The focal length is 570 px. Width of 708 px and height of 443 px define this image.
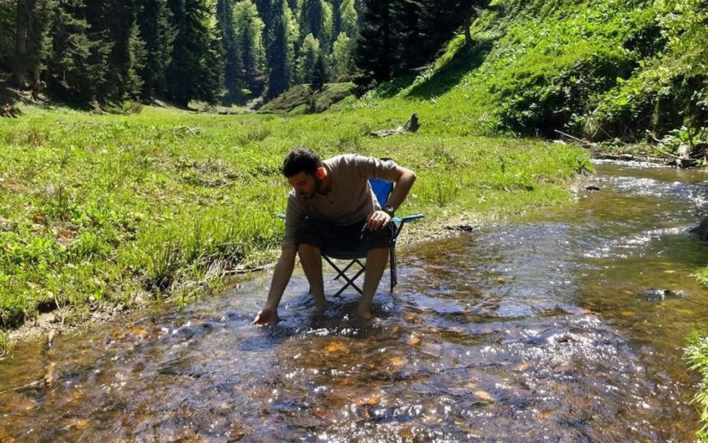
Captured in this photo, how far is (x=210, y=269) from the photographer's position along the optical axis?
20.0 ft

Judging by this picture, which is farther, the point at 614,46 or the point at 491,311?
the point at 614,46

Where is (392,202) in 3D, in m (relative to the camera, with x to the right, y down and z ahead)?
(0.34, -0.16, 5.00)

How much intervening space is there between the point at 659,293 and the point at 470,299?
5.61 ft

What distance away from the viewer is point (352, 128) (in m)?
22.3

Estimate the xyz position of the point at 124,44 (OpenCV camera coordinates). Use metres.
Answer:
(-17.52, -13.51, 43.62)

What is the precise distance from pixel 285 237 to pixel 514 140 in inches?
595

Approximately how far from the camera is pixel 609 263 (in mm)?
6375

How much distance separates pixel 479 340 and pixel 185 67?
5931cm

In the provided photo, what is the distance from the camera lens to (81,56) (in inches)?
1467

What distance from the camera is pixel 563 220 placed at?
8.78 metres

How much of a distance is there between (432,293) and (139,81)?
147 ft

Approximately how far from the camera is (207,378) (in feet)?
12.3

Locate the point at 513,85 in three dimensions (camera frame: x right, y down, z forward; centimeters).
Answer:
(650, -555, 2338)

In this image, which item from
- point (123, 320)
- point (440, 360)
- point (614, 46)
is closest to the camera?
point (440, 360)

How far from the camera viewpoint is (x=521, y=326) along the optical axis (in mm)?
4512

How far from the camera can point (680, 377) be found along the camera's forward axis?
364 centimetres

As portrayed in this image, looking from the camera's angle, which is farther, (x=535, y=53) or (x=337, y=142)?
(x=535, y=53)

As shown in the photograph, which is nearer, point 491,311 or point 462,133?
point 491,311

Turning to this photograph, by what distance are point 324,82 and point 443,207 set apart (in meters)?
58.5

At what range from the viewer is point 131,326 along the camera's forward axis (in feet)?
15.5

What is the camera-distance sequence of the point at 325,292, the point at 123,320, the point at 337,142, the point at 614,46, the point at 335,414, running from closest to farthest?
the point at 335,414, the point at 123,320, the point at 325,292, the point at 337,142, the point at 614,46

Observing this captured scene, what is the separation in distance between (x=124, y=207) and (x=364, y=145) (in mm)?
10098
